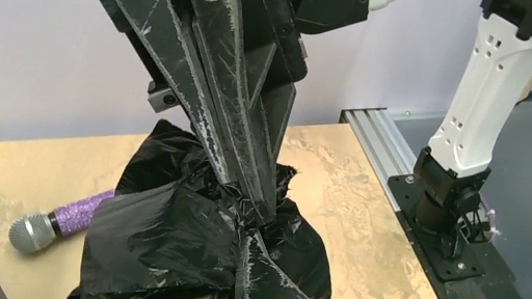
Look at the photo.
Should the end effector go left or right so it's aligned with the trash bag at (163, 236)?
left
